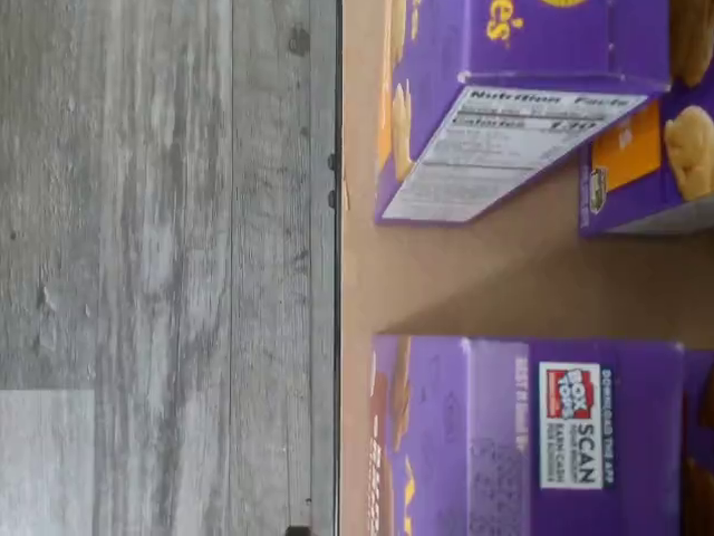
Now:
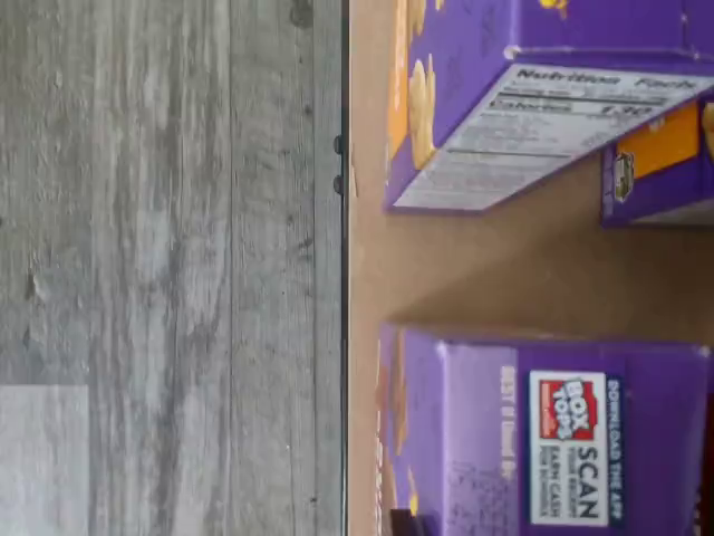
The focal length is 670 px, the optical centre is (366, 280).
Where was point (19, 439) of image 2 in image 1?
[28, 441]
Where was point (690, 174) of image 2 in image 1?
[651, 187]
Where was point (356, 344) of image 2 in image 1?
[348, 348]
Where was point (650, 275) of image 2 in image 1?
[624, 283]
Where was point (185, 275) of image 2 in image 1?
[188, 285]
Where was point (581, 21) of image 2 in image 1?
[523, 50]
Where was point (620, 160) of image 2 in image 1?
[595, 174]
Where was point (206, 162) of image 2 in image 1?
[209, 179]
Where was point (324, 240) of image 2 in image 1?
[319, 252]
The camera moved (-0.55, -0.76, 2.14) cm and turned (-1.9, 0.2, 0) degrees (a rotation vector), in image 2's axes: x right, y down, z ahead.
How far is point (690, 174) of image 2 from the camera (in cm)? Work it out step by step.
Match in image 1: (651, 187)
Lens distortion: small
Without the rotation = (651, 187) rotated by (1.9, -0.2, 0) degrees = (650, 164)
Parallax in x = 650 - 690 = -40 px
Pixels from centre = 650 - 366 = 284 px
Depth = (focal length * move right - pixels from centre * move ahead) / parallax = (670 * (-0.55) - 284 * 2.14) / (-40) = (-368.5 - 607.76) / (-40) = -976.26 / (-40) = 24.4 cm
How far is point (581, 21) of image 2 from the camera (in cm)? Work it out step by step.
Match in image 1: (523, 50)
Lens distortion: small
Without the rotation = (523, 50) rotated by (1.9, -0.2, 0) degrees = (522, 25)
Parallax in x = 522 - 581 = -59 px
Pixels from centre = 522 - 366 = 156 px
Depth = (focal length * move right - pixels from centre * move ahead) / parallax = (670 * (-0.55) - 156 * 2.14) / (-59) = (-368.5 - 333.84) / (-59) = -702.34 / (-59) = 11.9 cm
